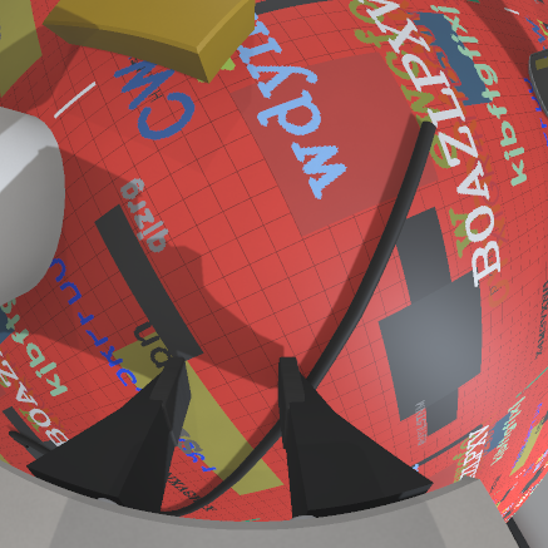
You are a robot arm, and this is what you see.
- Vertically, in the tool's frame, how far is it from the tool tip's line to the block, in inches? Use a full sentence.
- In the gripper frame, the block's up/down displacement from the approach line is 4.7 inches up.
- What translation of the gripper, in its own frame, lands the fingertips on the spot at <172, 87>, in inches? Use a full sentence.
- The displacement from the fingertips to the spot at <172, 87> in the end-effector frame is 0.8 inches to the left, 4.4 inches up and 0.2 inches forward.
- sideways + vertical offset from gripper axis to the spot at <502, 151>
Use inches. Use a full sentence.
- The sideways and vertical offset from the gripper's axis to the spot at <502, 151> is 4.9 inches to the right and 4.2 inches up.
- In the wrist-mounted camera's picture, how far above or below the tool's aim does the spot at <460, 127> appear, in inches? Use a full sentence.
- To line the gripper up with the spot at <460, 127> in its own frame, it must move 4.3 inches up.
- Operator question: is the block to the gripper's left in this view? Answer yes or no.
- Yes.
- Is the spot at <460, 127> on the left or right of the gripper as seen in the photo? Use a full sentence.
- For alignment with the spot at <460, 127>, the direction of travel is right.
